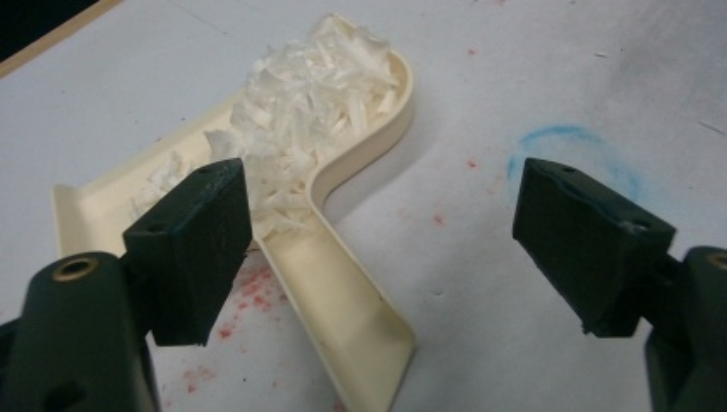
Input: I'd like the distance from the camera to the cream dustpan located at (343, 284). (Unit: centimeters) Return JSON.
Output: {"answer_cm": 14.2}
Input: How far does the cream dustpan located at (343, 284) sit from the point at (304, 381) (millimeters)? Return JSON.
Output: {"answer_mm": 36}
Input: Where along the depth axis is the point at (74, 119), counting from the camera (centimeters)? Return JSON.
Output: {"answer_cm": 25.1}
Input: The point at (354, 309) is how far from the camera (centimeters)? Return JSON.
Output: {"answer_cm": 13.6}
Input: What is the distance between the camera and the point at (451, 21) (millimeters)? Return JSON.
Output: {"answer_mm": 209}
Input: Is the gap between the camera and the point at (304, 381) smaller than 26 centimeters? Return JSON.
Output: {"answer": true}
